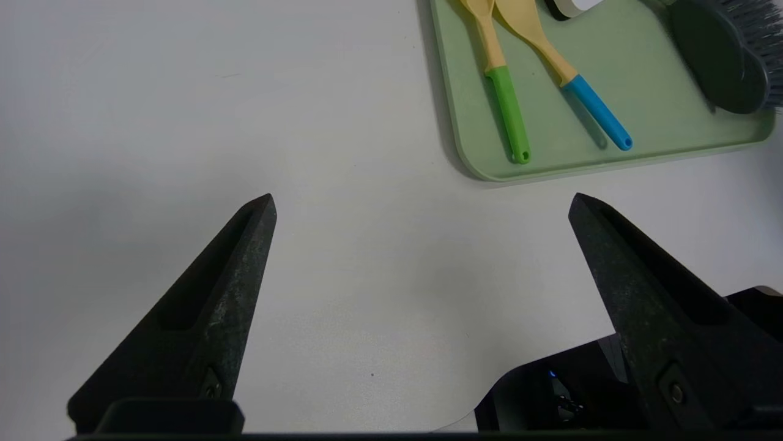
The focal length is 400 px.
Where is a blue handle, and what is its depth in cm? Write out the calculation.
Pixel: (577, 86)
Edges: (571, 81), (632, 145)
Apparent span = sqrt((632 - 571)^2 + (145 - 81)^2) = 88 px
Physical span: about 7.6 cm
Depth = focal length * physical span / apparent span = 400 * 7.6 / 88 = 34.5 cm
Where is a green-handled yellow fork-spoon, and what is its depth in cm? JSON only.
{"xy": [506, 95], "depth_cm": 30.4}
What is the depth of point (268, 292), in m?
0.255
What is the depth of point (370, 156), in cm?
28.3
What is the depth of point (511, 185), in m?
0.317
